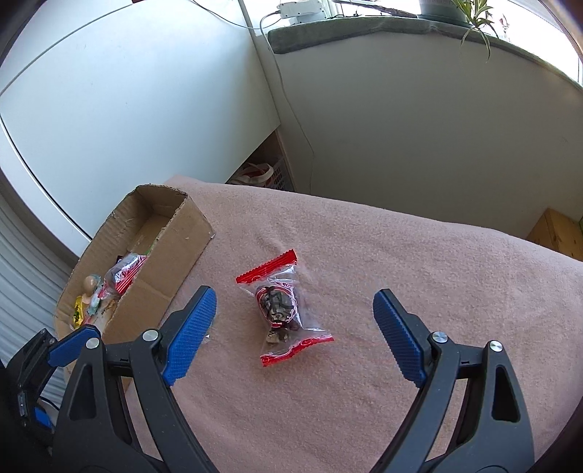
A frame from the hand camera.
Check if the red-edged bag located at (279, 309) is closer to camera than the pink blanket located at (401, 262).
yes

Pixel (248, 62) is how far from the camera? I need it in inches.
19.2 inches

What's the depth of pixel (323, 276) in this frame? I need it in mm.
194 millimetres

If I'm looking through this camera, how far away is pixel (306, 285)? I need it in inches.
7.6 inches

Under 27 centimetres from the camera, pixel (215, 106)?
no

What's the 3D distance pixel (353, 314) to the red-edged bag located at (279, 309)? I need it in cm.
6.0 centimetres

